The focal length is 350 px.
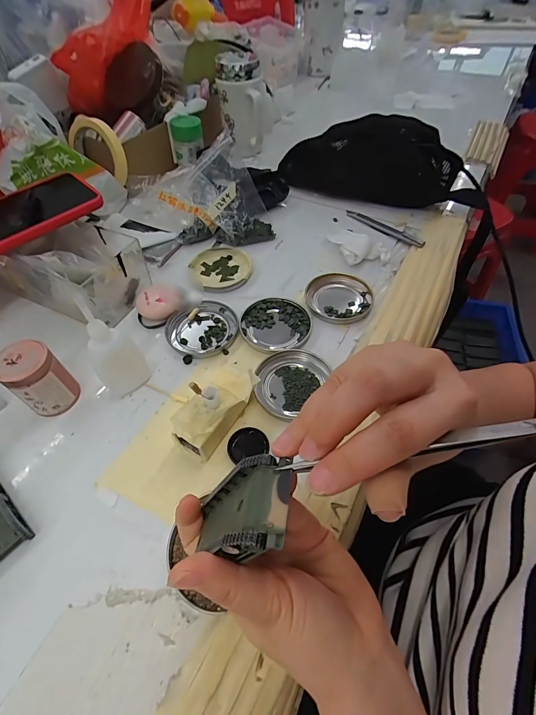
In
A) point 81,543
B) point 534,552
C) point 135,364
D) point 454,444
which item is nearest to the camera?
point 454,444

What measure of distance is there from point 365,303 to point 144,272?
0.870 ft

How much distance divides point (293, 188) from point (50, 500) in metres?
0.539

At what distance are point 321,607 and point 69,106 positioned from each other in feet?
2.568

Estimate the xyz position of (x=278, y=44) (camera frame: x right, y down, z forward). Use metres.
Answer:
(0.026, -0.733, 0.813)

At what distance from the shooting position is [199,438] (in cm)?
27.9

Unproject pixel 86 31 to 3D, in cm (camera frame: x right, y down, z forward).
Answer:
(-27.7, -49.8, 52.9)

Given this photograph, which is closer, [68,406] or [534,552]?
[534,552]

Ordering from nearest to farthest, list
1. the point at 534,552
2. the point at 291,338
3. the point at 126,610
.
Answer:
the point at 534,552 < the point at 126,610 < the point at 291,338

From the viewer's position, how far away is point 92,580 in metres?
0.252

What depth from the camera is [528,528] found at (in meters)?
0.218

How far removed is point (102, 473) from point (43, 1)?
0.698 metres

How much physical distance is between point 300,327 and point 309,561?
0.242m

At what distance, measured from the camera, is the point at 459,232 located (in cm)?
49.6

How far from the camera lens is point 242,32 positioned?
2.025 feet

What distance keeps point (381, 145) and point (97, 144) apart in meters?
0.433

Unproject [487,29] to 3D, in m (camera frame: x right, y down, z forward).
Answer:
(0.920, -1.376, 1.455)

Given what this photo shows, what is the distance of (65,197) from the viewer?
49.3cm

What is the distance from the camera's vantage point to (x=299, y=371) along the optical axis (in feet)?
1.165

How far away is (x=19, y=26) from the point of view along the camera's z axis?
546 mm

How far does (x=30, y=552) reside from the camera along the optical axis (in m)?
0.263

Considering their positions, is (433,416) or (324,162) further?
(324,162)

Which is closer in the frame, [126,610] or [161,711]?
[161,711]
